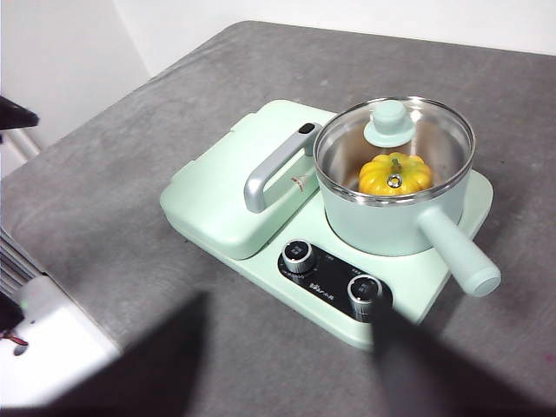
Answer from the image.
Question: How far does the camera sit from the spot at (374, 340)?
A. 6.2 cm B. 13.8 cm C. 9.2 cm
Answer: C

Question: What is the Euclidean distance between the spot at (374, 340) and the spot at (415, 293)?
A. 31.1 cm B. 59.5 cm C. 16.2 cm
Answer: A

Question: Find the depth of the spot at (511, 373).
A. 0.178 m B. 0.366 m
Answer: B

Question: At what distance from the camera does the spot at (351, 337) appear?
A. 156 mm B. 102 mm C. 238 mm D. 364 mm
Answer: D

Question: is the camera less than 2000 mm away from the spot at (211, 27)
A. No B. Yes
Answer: B

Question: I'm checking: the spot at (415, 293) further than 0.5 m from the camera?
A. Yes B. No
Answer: B

